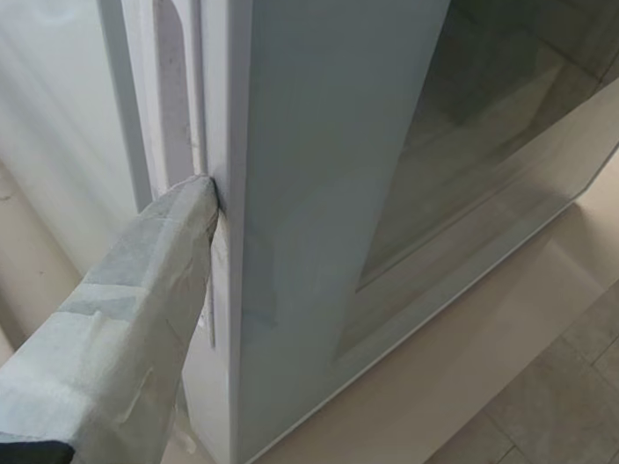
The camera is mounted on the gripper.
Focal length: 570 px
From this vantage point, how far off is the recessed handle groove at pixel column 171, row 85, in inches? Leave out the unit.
4.9
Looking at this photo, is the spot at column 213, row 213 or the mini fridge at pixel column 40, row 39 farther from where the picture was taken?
mini fridge at pixel column 40, row 39
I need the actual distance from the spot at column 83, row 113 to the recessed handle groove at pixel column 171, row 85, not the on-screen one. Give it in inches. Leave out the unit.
3.1
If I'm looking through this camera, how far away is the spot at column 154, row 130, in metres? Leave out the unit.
0.144
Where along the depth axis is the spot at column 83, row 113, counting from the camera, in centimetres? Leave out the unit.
19.0
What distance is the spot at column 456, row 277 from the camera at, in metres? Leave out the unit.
0.418
